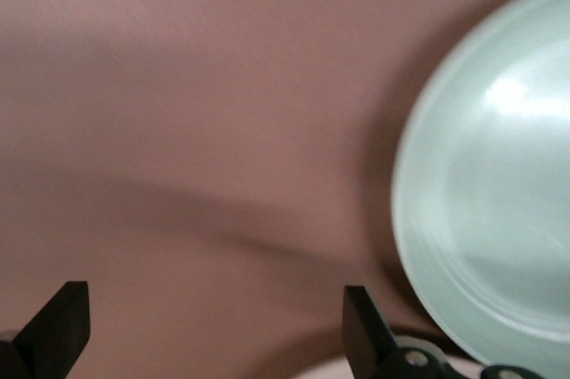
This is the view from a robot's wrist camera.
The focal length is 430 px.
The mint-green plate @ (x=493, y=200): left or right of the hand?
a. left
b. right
b.

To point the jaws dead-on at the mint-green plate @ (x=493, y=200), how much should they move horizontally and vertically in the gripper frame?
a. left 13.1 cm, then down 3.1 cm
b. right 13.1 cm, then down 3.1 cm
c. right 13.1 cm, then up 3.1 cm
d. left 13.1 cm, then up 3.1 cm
c.

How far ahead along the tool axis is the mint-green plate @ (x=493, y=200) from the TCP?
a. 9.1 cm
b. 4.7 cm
b.

